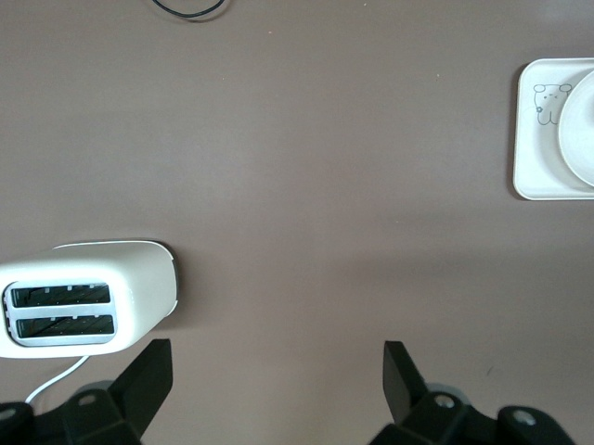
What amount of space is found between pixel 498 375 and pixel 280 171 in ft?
1.702

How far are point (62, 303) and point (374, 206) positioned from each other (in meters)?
0.477

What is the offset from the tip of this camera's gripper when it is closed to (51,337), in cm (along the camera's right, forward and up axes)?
(-31.6, 30.4, -8.4)

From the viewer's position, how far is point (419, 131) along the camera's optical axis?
0.580 meters

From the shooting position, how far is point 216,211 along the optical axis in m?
0.599

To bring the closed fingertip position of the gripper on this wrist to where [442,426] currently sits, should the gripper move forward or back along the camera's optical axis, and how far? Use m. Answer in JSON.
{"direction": "back", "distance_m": 0.071}

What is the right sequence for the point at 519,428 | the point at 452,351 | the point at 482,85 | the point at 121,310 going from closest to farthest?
the point at 519,428 < the point at 121,310 < the point at 482,85 < the point at 452,351

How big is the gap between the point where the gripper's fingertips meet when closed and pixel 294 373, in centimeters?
50.5

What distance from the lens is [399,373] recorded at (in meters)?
0.124

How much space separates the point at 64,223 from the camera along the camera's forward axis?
60.4cm

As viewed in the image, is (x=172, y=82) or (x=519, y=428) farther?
(x=172, y=82)

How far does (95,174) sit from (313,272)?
0.398 metres

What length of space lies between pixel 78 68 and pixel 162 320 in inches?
17.24

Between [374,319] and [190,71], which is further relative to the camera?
[374,319]

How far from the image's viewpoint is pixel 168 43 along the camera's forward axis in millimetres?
569

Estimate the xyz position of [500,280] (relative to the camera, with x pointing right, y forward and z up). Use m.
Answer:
(0.341, 0.607, -0.092)

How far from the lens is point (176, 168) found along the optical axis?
0.591 meters

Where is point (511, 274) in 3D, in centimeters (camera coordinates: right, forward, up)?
(35.9, 60.5, -8.2)

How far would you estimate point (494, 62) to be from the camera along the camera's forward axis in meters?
0.567

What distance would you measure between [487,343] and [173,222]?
0.578m

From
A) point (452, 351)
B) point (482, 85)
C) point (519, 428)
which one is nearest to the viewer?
point (519, 428)

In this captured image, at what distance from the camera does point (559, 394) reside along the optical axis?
2.063 feet

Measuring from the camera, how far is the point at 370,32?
564mm

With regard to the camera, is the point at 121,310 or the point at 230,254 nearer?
the point at 121,310

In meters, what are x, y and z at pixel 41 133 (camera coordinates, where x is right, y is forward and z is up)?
(-0.426, 0.587, 0.153)

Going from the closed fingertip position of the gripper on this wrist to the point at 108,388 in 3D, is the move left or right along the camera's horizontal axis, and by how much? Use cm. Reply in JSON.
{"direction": "left", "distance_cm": 5.1}

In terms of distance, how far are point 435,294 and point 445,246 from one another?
84 mm
